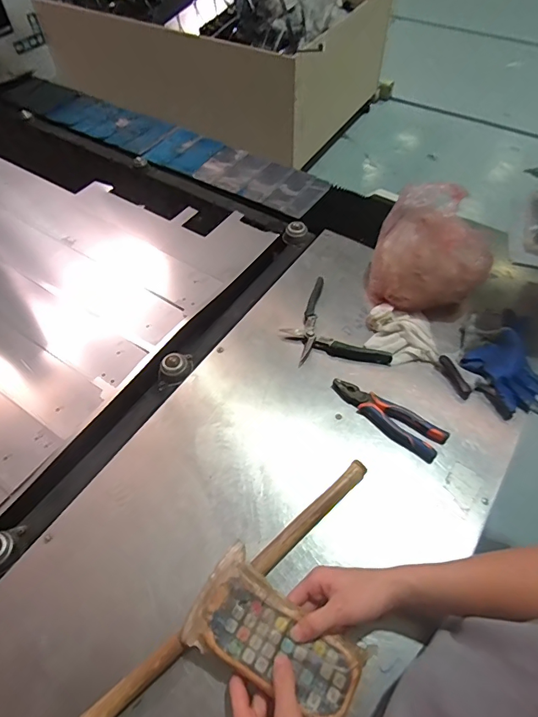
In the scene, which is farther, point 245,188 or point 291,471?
point 245,188

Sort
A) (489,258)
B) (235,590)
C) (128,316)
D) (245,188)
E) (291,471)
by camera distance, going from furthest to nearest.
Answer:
1. (245,188)
2. (128,316)
3. (489,258)
4. (291,471)
5. (235,590)

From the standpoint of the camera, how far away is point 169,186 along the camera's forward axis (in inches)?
42.84

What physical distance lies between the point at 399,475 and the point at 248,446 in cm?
24.0

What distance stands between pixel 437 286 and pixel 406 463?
1.051 ft

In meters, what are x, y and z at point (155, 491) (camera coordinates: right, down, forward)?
(-0.169, 0.199, 0.655)

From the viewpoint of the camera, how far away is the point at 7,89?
128.6 cm

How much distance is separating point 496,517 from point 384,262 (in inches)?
50.71

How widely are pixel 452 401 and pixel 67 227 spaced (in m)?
0.880

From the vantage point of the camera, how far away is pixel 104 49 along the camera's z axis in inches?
83.53

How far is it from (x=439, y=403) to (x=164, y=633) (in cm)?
52.5

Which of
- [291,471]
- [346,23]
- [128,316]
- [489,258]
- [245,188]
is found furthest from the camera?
[346,23]

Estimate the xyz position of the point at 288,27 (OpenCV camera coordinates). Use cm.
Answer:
(8.2, -139.3, 184.4)

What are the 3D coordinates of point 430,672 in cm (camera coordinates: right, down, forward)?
(15.7, 30.6, 42.7)

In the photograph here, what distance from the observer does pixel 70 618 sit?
56.9 cm

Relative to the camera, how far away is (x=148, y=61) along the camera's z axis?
82.65 inches

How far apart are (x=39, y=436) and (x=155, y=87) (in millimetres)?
2132

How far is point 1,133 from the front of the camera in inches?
44.84

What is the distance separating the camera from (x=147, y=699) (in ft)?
1.705

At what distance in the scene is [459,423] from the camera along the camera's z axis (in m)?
0.702

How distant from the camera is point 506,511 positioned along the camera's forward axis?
5.382 ft

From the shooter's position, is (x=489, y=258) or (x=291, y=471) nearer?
(x=291, y=471)

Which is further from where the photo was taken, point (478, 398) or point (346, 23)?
point (346, 23)
